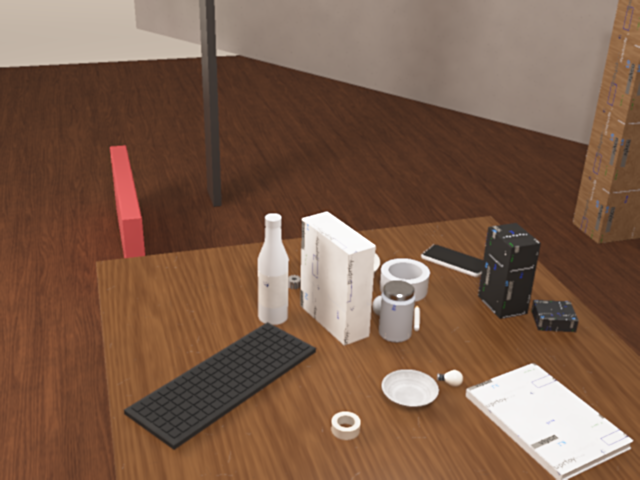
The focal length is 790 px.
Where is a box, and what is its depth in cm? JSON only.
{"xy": [554, 316], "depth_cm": 160.7}
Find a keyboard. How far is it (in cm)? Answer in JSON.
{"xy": [218, 384], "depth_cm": 140.8}
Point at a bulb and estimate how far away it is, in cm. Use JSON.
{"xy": [451, 378], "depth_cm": 143.3}
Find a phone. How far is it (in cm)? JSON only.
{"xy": [454, 260], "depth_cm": 184.2}
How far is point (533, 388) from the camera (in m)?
1.423
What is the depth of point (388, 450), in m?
1.298
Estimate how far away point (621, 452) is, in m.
1.308
